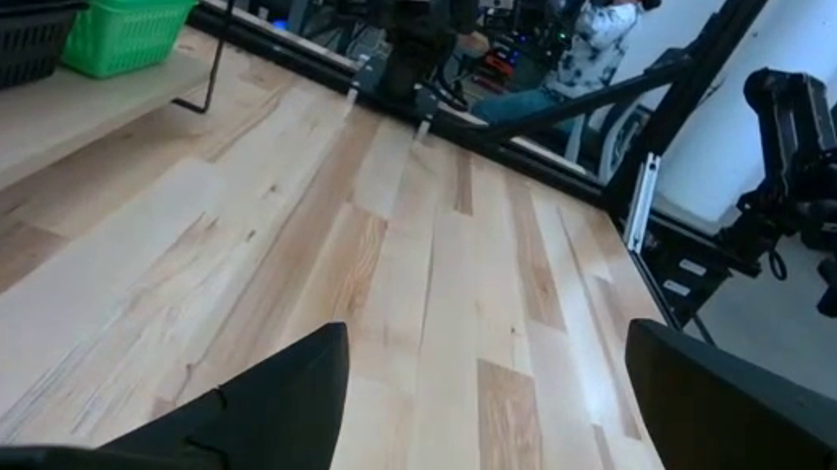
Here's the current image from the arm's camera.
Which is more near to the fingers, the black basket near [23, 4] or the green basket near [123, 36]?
The black basket is closer.
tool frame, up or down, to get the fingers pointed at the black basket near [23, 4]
Go up.
